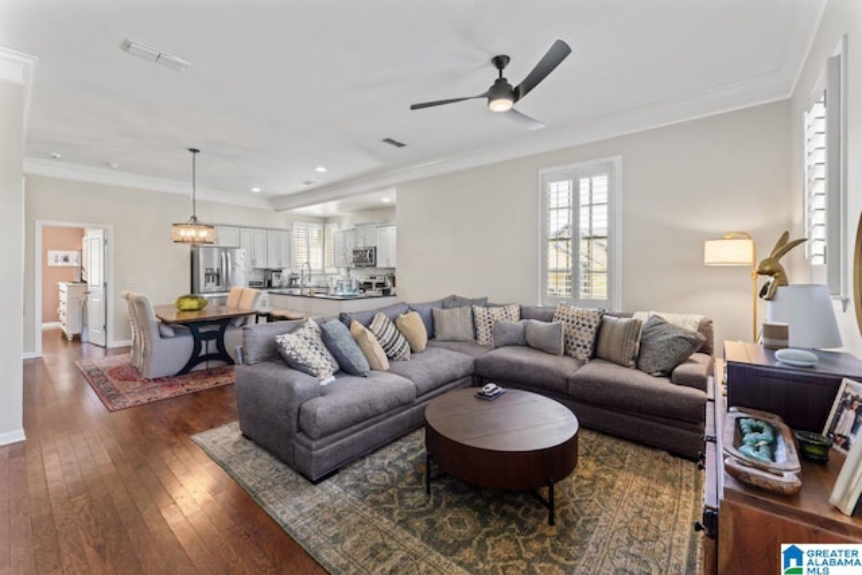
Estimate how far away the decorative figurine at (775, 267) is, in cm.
193.4
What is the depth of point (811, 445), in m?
1.08
